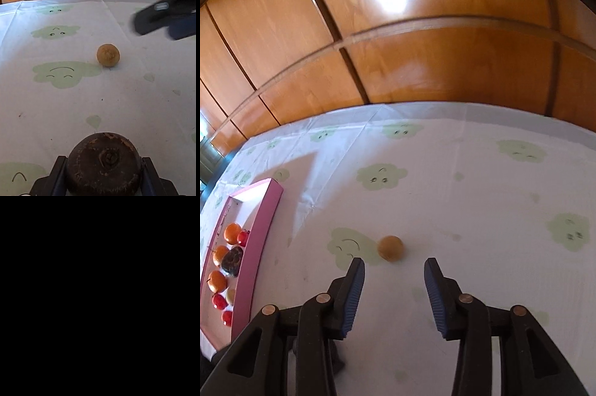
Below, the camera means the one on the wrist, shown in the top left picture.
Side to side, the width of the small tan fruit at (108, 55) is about 2 cm.
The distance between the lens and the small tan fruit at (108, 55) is 19 cm.
